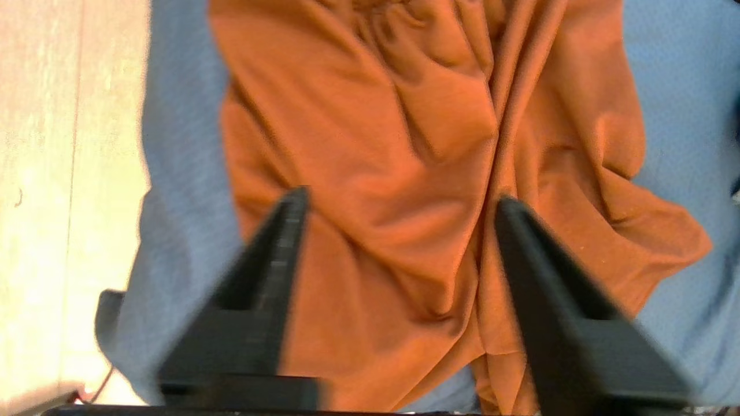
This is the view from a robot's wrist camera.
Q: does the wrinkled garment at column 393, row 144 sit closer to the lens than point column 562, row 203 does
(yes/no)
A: yes
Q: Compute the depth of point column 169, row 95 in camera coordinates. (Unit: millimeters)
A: 276 millimeters
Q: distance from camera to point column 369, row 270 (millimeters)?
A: 270 millimeters
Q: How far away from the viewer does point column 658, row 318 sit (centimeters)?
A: 38.9 centimeters
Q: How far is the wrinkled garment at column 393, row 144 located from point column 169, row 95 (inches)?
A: 6.7 inches
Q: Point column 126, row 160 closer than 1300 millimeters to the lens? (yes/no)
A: yes
